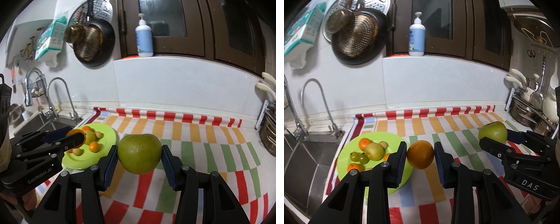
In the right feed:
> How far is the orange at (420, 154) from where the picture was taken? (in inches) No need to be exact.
4 inches
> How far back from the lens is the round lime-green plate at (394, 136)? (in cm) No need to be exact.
32 centimetres
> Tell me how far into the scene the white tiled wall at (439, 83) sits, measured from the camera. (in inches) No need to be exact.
17 inches
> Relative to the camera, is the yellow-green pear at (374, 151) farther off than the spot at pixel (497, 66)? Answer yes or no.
no
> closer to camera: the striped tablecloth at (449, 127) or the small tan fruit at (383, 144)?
the small tan fruit
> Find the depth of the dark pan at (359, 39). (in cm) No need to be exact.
24 centimetres
